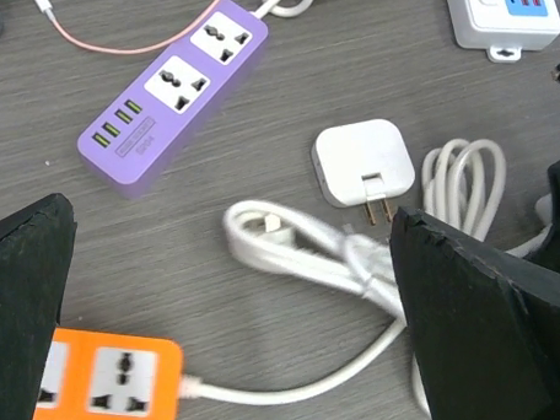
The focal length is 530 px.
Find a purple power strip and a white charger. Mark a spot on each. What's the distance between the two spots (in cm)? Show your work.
Purple power strip: pixel (129, 144), depth ≈ 34.5 cm
White charger: pixel (360, 155), depth ≈ 37.4 cm
Offset across the image ≈ 15.6 cm
Depth offset = 37.4 - 34.5 = 2.9 cm
Straight-line distance = √(offset across the image² + depth offset²) = √(15.6² + 2.9²) = 15.9 cm
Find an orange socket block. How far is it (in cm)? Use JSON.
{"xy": [111, 380], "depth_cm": 29.1}
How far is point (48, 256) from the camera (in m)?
0.128
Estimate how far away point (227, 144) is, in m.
0.384
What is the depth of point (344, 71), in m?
0.418
